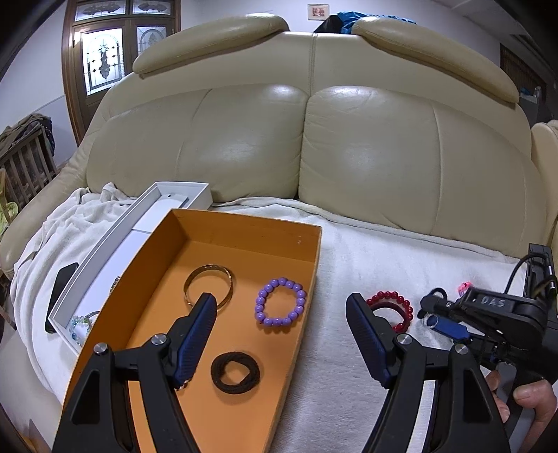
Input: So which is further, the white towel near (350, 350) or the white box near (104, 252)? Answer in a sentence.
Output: The white box is the farther one.
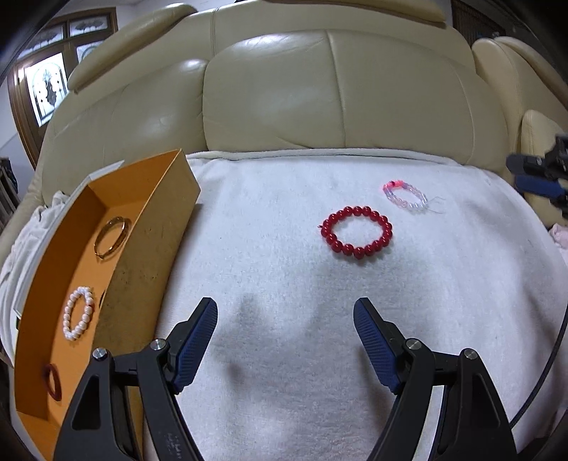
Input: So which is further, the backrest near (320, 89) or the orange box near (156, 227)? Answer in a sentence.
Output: The backrest is the farther one.
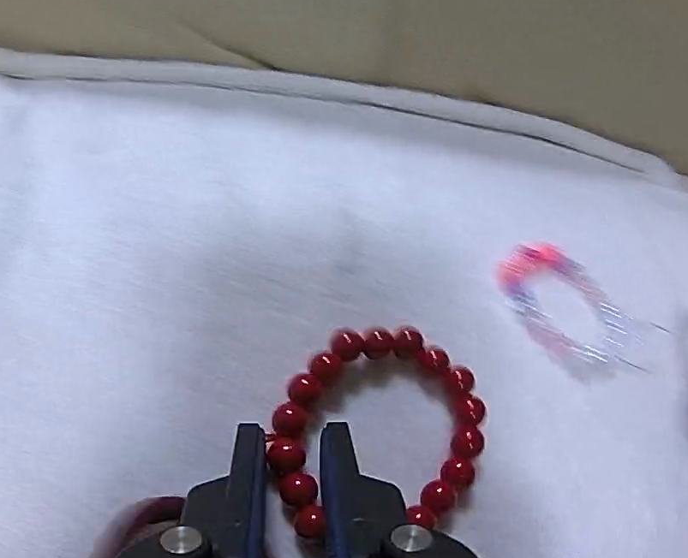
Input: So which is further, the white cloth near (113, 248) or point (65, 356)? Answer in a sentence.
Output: The white cloth near (113, 248) is the farther one.
